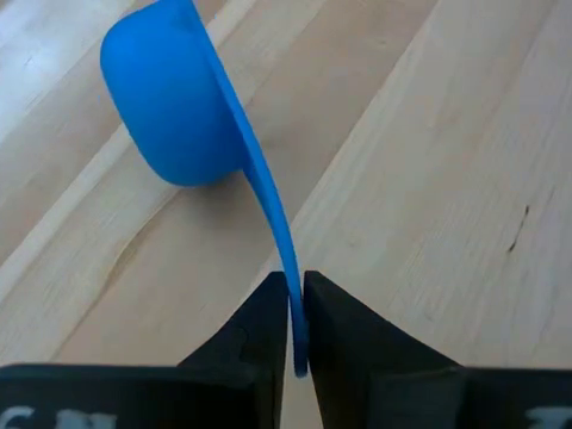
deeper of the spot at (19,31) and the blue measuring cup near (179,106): The spot at (19,31)
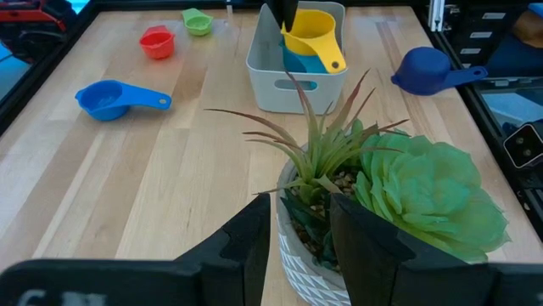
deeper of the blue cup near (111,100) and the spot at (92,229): The blue cup near (111,100)
